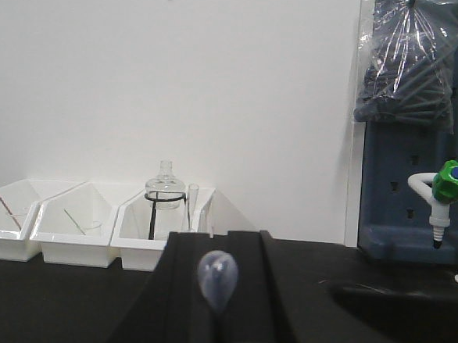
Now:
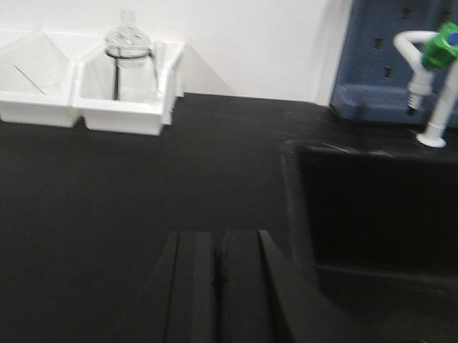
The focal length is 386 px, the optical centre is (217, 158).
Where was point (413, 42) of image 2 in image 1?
[426, 182]
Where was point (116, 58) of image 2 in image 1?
[154, 201]
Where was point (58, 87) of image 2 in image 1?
[98, 229]
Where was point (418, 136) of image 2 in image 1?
[456, 277]
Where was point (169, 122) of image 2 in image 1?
hidden
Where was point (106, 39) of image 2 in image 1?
[146, 185]
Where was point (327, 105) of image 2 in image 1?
[355, 246]
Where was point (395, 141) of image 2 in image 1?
[431, 281]
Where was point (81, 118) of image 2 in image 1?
[118, 258]
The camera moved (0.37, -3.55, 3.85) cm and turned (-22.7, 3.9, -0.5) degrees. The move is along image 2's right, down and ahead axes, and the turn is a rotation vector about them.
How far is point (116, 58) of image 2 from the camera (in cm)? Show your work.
Match in image 1: (154, 201)
Lens distortion: small
Without the rotation = (154, 201) rotated by (22.7, -3.9, 0.5) degrees = (124, 44)
Shift in y = 44 − 58 = -14 px
Pixels from centre = 44 − 158 = -114 px
Depth = (focal length × move down − pixels from centre × move ahead) ÷ shift = (386 × (-3.55) − (-114) × 3.85) ÷ (-14) = (-1370.3 − (-438.9)) ÷ (-14) = -931.4 ÷ (-14) = 66.5 cm
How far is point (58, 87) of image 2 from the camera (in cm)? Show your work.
Match in image 1: (98, 229)
Lens distortion: small
Without the rotation = (98, 229) rotated by (22.7, -3.9, 0.5) degrees = (67, 73)
Shift in y = 73 − 87 = -14 px
Pixels from centre = 73 − 158 = -85 px
Depth = (focal length × move down − pixels from centre × move ahead) ÷ shift = (386 × (-3.55) − (-85) × 3.85) ÷ (-14) = (-1370.3 − (-327.25)) ÷ (-14) = -1043.05 ÷ (-14) = 74.5 cm
